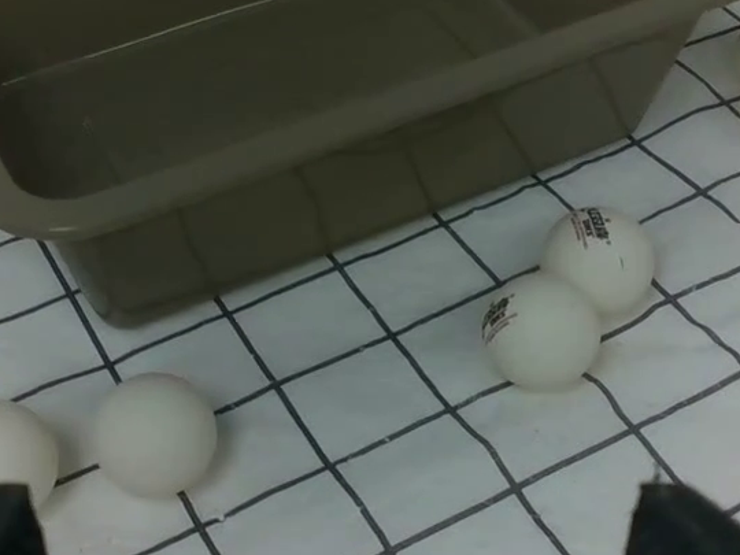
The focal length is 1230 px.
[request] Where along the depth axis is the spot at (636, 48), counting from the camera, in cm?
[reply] Its depth is about 45.0 cm.
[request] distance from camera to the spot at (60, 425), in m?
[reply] The camera is 0.421 m from the spot at (60, 425).
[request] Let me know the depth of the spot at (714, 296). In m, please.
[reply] The camera is 0.461 m from the spot at (714, 296).
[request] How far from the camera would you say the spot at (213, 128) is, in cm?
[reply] Roughly 51.5 cm from the viewpoint.
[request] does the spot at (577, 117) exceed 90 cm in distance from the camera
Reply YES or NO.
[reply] NO
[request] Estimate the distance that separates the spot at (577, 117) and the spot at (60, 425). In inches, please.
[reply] About 8.8 in.
